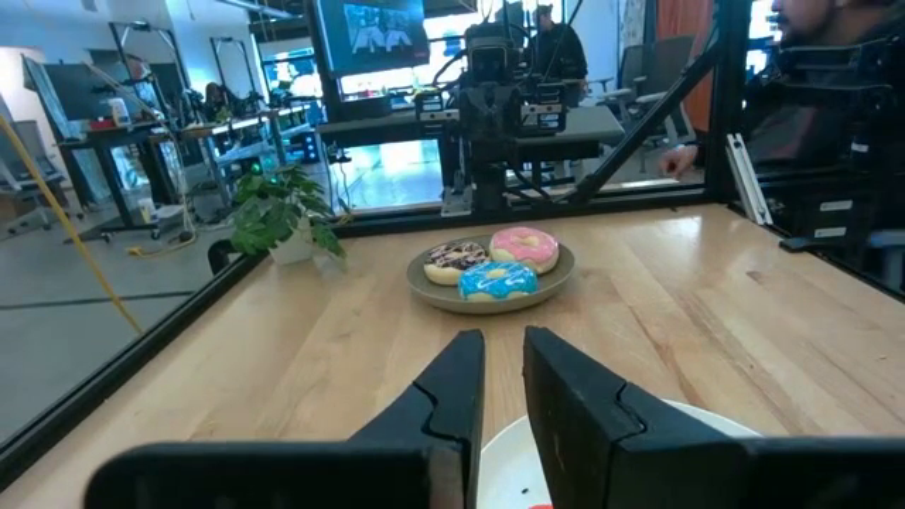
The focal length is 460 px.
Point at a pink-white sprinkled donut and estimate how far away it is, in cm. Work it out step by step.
Position in the image: (523, 245)
Edges: (492, 236), (558, 259)
Span in the image = sqrt((558 - 492)**2 + (259 - 236)**2) = 70 px
Actual span ~ 8.2 cm
Depth = focal length * actual span / span in the image = 460 * 8.2 / 70 = 53.9 cm
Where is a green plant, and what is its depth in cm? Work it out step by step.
Position in the image: (277, 197)
Edges: (239, 208), (331, 211)
Span in the image = sqrt((331 - 239)**2 + (211 - 208)**2) = 92 px
Actual span ~ 11.9 cm
Depth = focal length * actual span / span in the image = 460 * 11.9 / 92 = 59.5 cm
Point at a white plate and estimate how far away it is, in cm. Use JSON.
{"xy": [511, 460], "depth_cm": 27.9}
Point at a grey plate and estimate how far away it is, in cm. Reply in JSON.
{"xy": [441, 296], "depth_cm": 49.1}
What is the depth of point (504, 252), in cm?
50.8
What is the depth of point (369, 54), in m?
1.134
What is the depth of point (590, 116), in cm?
118.4
